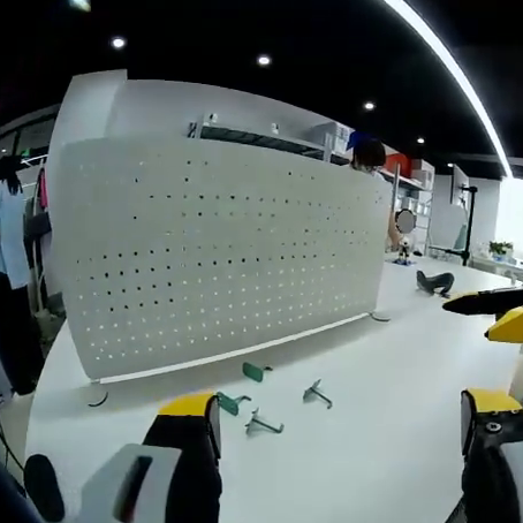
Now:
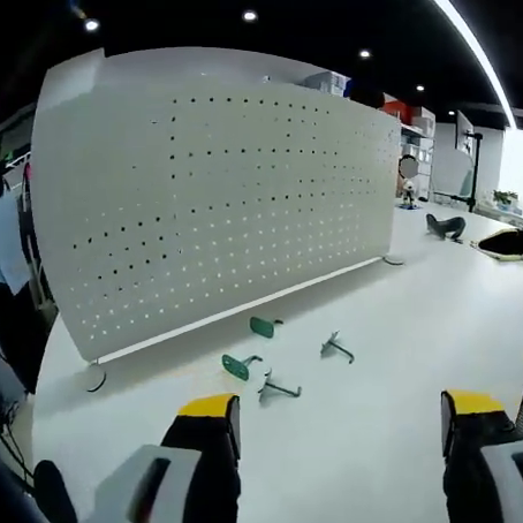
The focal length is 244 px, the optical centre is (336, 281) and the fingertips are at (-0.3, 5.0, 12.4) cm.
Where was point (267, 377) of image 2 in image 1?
[254, 414]
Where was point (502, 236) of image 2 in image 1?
[465, 299]
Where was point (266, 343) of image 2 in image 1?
[256, 386]
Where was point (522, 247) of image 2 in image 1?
[484, 307]
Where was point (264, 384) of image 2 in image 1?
[251, 419]
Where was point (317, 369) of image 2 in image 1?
[300, 411]
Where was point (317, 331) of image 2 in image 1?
[302, 379]
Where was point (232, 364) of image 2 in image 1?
[224, 400]
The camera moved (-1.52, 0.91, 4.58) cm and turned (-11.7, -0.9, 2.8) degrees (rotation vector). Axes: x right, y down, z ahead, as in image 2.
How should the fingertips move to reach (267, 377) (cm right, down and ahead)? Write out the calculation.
Same point in image 1: (254, 414)
Lens distortion: too large to triangulate
Depth ≈ 25.5 cm
Right of the camera ≈ -7.8 cm
Down from the camera ≈ 10.8 cm
From the fingertips = (right, down, depth) − fingertips = (-7.8, 10.8, 25.5) − (-0.3, 5.0, 12.4) = (-7.5, 5.8, 13.1) cm
Is that point where the fingertips would close? no
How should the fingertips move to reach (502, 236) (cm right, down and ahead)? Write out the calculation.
Same point in image 1: (465, 299)
Lens distortion: too large to triangulate
Depth ≈ 21.0 cm
Right of the camera ≈ 17.5 cm
Down from the camera ≈ -4.8 cm
From the fingertips = (right, down, depth) − fingertips = (17.5, -4.8, 21.0) − (-0.3, 5.0, 12.4) = (17.8, -9.8, 8.6) cm
Is that point where the fingertips would close? no
